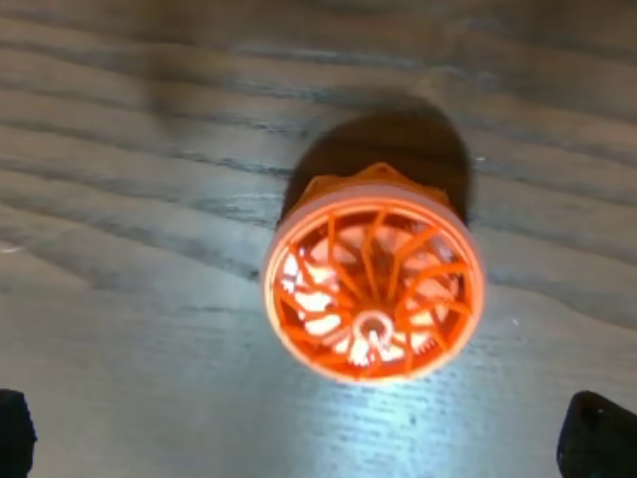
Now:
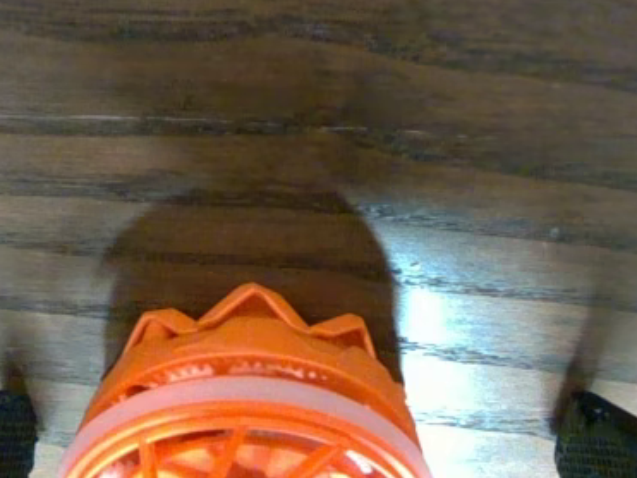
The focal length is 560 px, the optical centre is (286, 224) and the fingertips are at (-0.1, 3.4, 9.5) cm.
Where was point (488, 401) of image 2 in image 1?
[520, 264]
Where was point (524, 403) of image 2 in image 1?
[542, 268]
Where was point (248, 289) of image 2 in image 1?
[379, 164]
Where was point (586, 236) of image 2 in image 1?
[584, 147]
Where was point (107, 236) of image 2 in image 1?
[301, 124]
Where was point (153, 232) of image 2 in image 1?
[329, 125]
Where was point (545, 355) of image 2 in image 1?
[557, 232]
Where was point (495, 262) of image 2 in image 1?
[529, 160]
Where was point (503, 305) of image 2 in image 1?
[533, 190]
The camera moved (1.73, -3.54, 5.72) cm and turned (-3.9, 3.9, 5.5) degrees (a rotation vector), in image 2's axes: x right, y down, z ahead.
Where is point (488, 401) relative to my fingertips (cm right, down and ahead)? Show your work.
Same point in image 1: (520, 264)
Lens distortion: small
With the camera's turn undone = (520, 264) rotated by (3.9, -3.9, -5.5) degrees = (477, 205)
Disparity in y = 205 - 401 = -196 px
Pixels from centre = 205 - 224 = -19 px
Depth = (focal length × move down - pixels from centre × move ahead) / disparity = (560 × (-3.54) - (-19) × 5.72) / (-196) = (-1982.4 - (-108.68)) / (-196) = -1873.72 / (-196) = 9.6 cm
Right of the camera = (x - centre x) × depth / focal length = (488 - 286) × 9.6 / 560 = 3.5 cm
Down from the camera = (y - centre y) × depth / focal length = (401 - 224) × 9.6 / 560 = 3.0 cm
Offset = (right, down, depth) - fingertips = (3.5, 3.0, 9.6) - (-0.1, 3.4, 9.5) = (3.6, -0.4, 0.1) cm
Between the fingers? maybe
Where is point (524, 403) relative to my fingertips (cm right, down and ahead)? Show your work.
Same point in image 1: (542, 268)
Lens distortion: small
With the camera's turn undone = (542, 268) rotated by (3.9, -3.9, -5.5) degrees = (498, 207)
Disparity in y = 207 - 403 = -196 px
Pixels from centre = 207 - 224 = -17 px
Depth = (focal length × move down - pixels from centre × move ahead) / disparity = (560 × (-3.54) - (-17) × 5.72) / (-196) = (-1982.4 - (-97.24)) / (-196) = -1885.16 / (-196) = 9.6 cm
Right of the camera = (x - centre x) × depth / focal length = (524 - 286) × 9.6 / 560 = 4.1 cm
Down from the camera = (y - centre y) × depth / focal length = (403 - 224) × 9.6 / 560 = 3.1 cm
Offset = (right, down, depth) - fingertips = (4.1, 3.1, 9.6) - (-0.1, 3.4, 9.5) = (4.2, -0.3, 0.1) cm
Between the fingers? maybe
